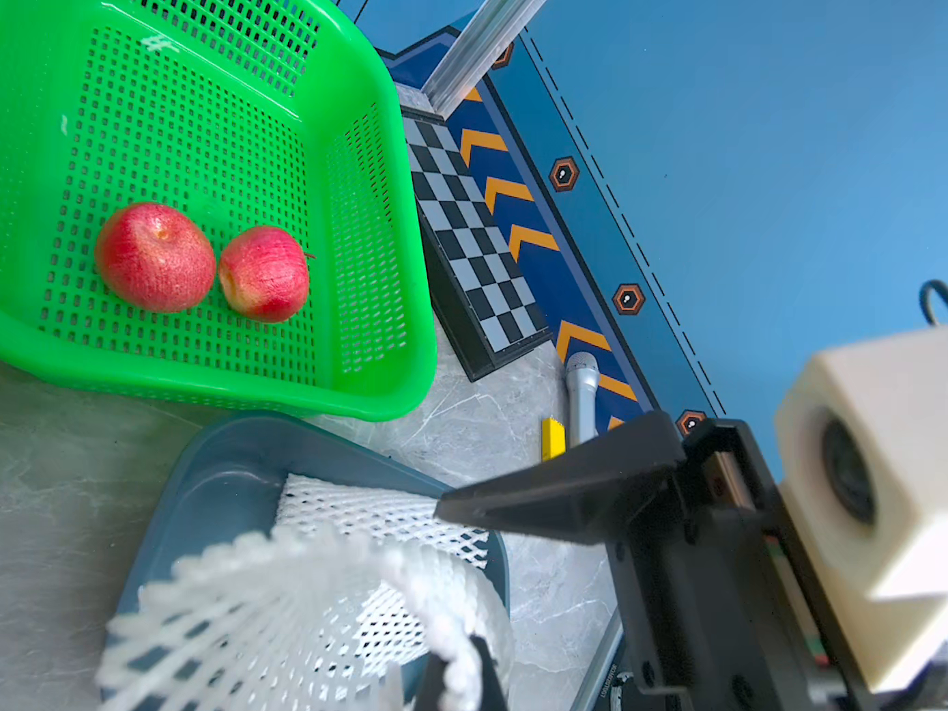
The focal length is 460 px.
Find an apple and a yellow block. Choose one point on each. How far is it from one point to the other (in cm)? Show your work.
Apple: pixel (155, 263), depth ≈ 26.3 cm
Yellow block: pixel (551, 431), depth ≈ 57.5 cm
Difference across the image ≈ 30.8 cm
Depth difference = 57.5 - 26.3 = 31.2 cm
Total distance = √(difference across the image² + depth difference²) = √(30.8² + 31.2²) = 43.8 cm
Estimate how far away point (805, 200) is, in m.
0.536
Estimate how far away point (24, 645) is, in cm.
21.5
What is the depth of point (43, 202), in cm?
28.1
